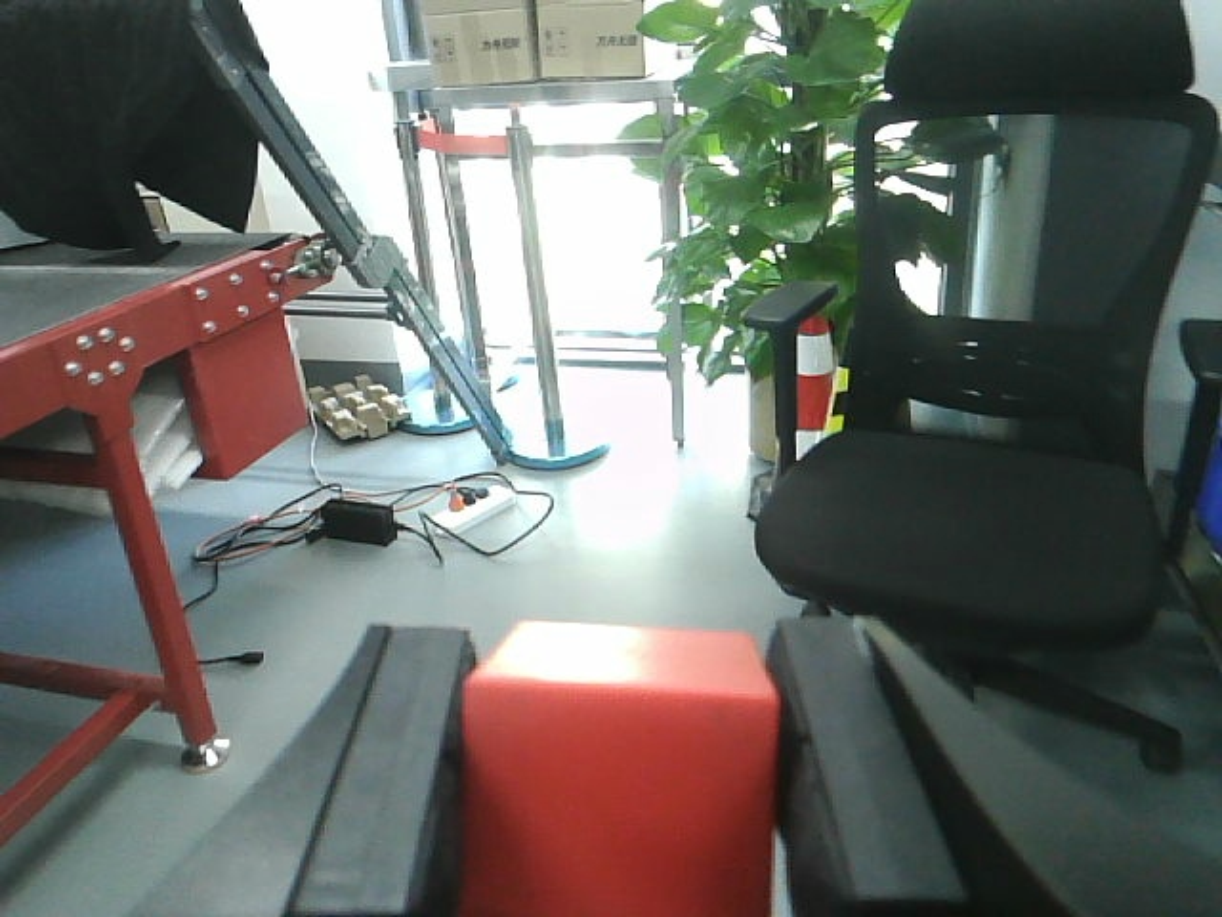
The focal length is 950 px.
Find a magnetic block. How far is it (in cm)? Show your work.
Pixel: (621, 744)
Opposite edges: (465, 768), (774, 774)
Size in pixels = √((774 − 465)² + (774 − 768)²) = 309 px
Real size ≈ 2.9 cm
Depth = focal length × real size / size in pixels = 950 × 2.9 / 309 = 8.9 cm
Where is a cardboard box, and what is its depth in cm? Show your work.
Pixel: (587, 39)
Opposite edges: (539, 39), (644, 39)
Size in pixels = 644 − 539 = 105 px
Real size ≈ 24.0 cm
Depth = focal length × real size / size in pixels = 950 × 24.0 / 105 = 217.1 cm
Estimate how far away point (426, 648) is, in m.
0.10
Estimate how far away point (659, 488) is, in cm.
235.0
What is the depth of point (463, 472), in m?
2.49
